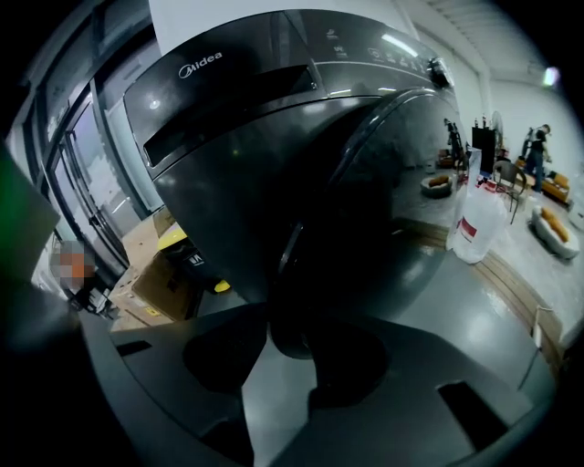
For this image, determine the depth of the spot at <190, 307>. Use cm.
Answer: I'd say 76.9 cm.
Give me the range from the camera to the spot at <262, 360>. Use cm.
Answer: Looks like 48.8 cm.
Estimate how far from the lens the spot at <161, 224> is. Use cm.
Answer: That's 73.9 cm.
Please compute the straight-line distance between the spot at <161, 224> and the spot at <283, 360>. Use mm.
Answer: Around 1080 mm, point to point.
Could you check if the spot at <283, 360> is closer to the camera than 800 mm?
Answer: Yes.
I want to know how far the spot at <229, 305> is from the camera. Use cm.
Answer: Looks like 80.1 cm.
